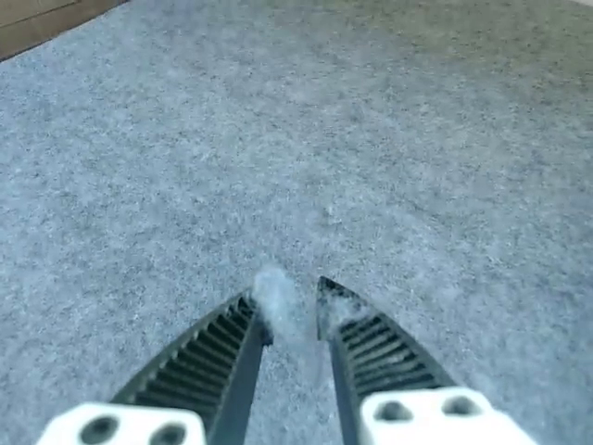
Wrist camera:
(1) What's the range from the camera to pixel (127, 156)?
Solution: 26.8 cm.
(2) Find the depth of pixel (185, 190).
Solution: 24.8 cm.
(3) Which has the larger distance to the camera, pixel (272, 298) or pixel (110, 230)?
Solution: Pixel (110, 230).
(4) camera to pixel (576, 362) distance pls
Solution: 17.9 cm.
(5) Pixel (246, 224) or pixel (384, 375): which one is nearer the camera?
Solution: Pixel (384, 375).
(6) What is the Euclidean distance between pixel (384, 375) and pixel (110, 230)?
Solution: 19.0 cm.
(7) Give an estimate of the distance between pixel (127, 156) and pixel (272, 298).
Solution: 19.0 cm.
